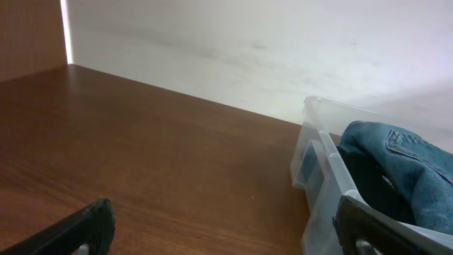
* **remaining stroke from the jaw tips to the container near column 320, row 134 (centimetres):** 18.3
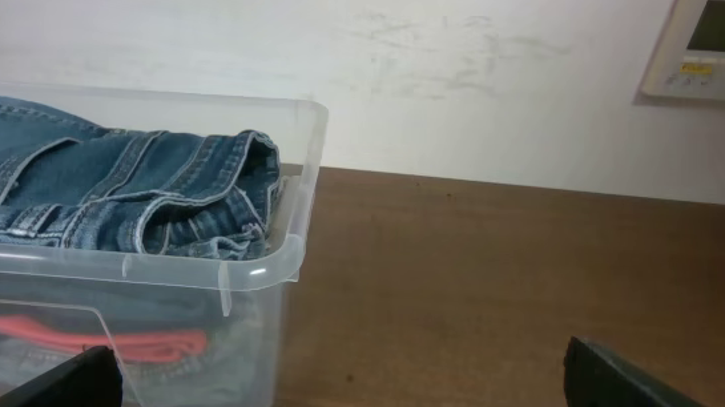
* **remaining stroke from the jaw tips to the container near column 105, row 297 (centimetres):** 9.4
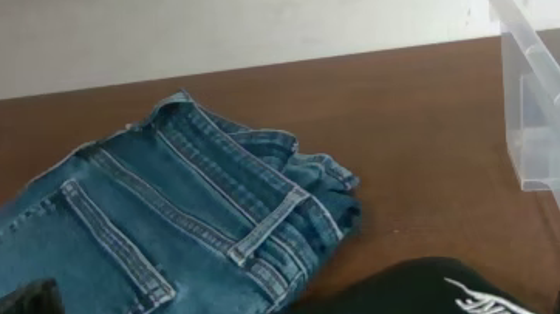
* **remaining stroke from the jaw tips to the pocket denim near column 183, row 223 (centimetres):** 19.8
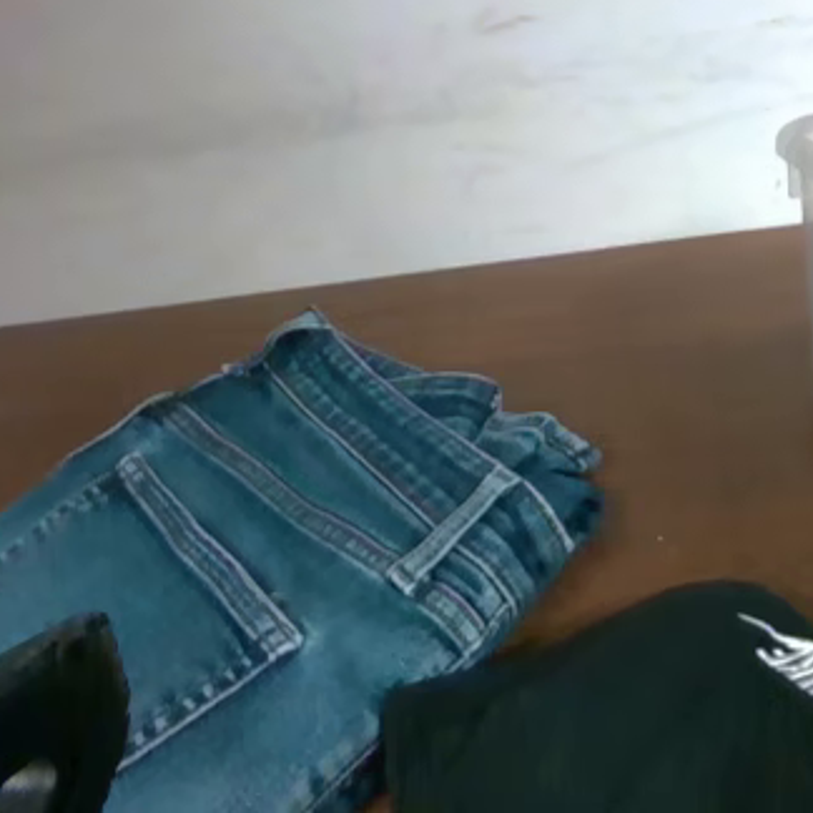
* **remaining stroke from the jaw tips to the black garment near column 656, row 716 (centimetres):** 8.9
